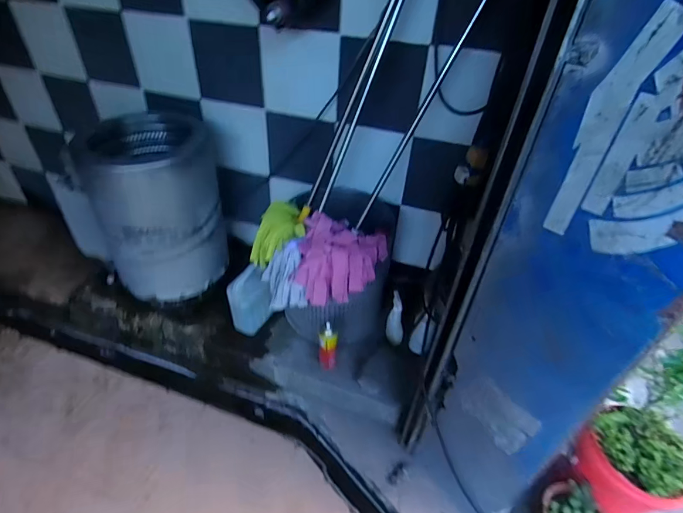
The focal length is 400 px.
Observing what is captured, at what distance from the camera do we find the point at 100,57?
1.781m

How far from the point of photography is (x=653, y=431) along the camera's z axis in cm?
136.6

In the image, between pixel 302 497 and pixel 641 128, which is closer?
pixel 641 128

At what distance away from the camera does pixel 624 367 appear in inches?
31.55

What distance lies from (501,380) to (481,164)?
56.6 cm

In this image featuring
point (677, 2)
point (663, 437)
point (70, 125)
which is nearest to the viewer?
point (677, 2)

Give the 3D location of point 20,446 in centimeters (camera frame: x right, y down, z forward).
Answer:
(-120.9, 71.5, 144.0)

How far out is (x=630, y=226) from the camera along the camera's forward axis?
0.653 metres

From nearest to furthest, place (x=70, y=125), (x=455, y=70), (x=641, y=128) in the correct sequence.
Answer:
1. (x=641, y=128)
2. (x=455, y=70)
3. (x=70, y=125)

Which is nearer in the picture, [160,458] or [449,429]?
[449,429]

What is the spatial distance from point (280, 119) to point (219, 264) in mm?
725

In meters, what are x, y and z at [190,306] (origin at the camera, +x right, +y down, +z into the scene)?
(-0.675, 0.222, 1.735)

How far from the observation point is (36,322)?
76.17 inches

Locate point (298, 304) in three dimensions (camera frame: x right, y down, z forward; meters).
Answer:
(-0.172, 0.186, 1.545)

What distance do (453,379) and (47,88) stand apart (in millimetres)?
2339

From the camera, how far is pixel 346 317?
158.5cm

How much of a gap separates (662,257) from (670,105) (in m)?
0.231

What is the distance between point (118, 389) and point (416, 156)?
155.9 cm

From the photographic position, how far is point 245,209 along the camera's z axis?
189.2cm

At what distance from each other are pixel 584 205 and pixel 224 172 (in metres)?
1.491

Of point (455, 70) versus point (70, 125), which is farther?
point (70, 125)

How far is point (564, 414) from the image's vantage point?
0.979 m

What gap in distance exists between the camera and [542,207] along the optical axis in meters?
0.737
